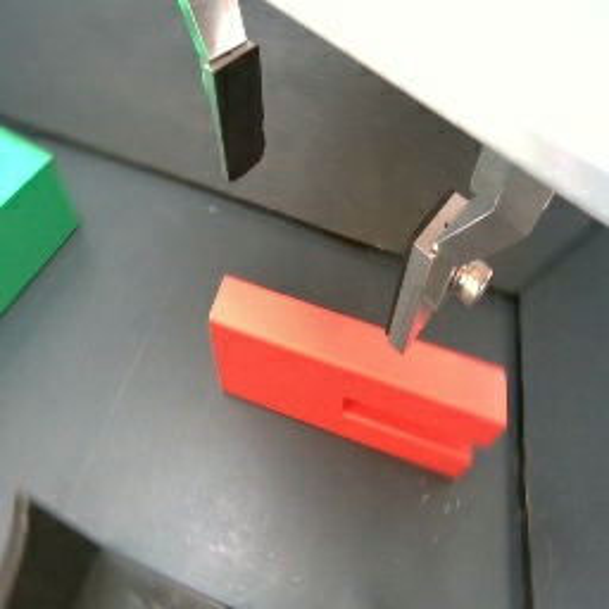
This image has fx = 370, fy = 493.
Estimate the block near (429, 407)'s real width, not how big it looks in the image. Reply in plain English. The real-world width of the block near (429, 407) is close to 6.1 cm.
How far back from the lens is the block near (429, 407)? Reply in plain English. Seen from the camera, the block near (429, 407) lies at a depth of 18.1 cm.
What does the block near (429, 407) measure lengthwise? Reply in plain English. The object referred to as the block near (429, 407) is roughly 14.7 cm long.
